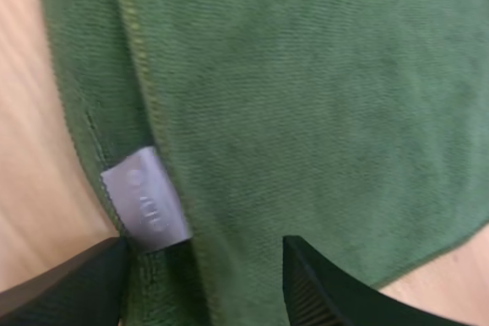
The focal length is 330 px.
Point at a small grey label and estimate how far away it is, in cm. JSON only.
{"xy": [147, 199], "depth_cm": 12.2}
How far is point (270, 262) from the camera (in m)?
0.145
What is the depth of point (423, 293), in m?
0.192
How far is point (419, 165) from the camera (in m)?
0.197
